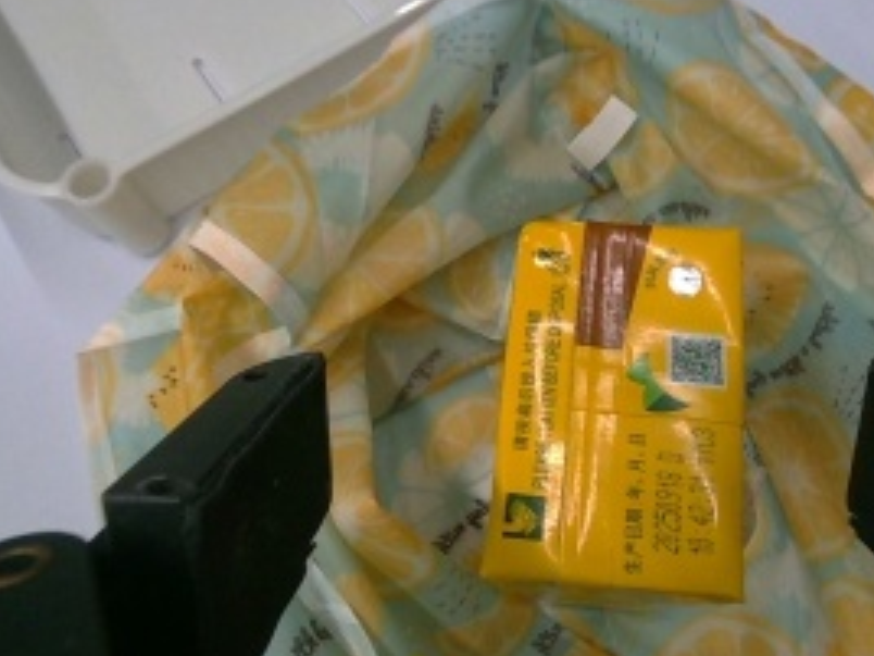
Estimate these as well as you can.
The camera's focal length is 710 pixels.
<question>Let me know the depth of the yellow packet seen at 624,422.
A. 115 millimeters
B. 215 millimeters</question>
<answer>A.</answer>
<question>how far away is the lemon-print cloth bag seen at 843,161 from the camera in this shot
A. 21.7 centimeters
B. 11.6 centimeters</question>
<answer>A.</answer>
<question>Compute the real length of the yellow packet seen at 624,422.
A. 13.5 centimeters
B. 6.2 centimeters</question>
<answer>B.</answer>
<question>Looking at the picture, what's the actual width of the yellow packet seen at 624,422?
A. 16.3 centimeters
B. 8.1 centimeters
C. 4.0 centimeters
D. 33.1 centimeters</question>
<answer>C.</answer>
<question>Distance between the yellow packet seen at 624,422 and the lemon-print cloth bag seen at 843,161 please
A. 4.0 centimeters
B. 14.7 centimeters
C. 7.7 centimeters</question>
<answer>B.</answer>
